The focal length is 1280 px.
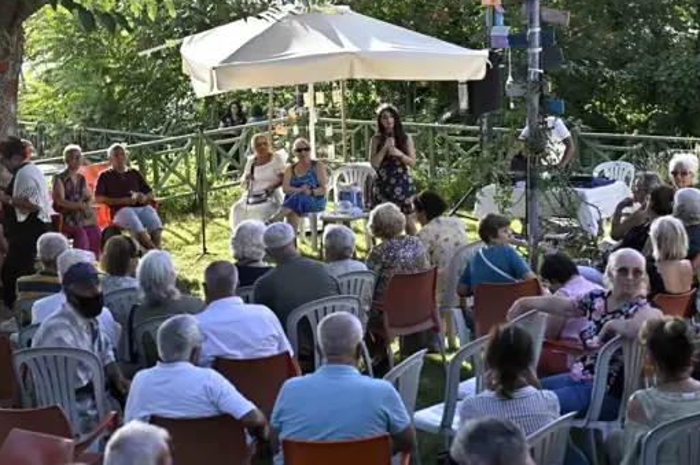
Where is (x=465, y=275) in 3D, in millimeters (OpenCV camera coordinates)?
(650, 238, 7176)

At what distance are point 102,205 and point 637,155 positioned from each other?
600 centimetres

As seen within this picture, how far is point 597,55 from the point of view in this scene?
1938cm

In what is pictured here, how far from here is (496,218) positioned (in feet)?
23.1

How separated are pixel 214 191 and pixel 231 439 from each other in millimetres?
9807

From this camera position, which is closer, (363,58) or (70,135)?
(363,58)

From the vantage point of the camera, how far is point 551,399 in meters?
4.52

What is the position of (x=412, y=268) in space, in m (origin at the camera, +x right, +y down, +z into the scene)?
(0.36, 0.21, 7.47)

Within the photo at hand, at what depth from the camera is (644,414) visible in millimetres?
4541

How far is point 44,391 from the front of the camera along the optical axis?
18.3 feet

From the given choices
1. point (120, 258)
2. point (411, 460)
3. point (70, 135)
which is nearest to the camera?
point (411, 460)

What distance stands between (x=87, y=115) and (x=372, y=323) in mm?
15341

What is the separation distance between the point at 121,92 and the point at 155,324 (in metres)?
16.3

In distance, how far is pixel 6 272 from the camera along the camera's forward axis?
9.47m

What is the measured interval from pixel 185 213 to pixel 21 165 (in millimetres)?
4559

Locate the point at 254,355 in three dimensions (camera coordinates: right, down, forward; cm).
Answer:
(-42, 54, 565)

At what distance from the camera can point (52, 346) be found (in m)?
5.61

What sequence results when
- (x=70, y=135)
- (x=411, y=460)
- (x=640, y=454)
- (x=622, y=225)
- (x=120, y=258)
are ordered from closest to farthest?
(x=640, y=454)
(x=411, y=460)
(x=120, y=258)
(x=622, y=225)
(x=70, y=135)

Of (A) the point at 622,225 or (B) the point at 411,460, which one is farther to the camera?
(A) the point at 622,225

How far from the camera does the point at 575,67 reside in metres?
19.0

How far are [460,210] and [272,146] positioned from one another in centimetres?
206

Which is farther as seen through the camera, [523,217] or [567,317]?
[523,217]

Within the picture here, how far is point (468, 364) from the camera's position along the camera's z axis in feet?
25.5
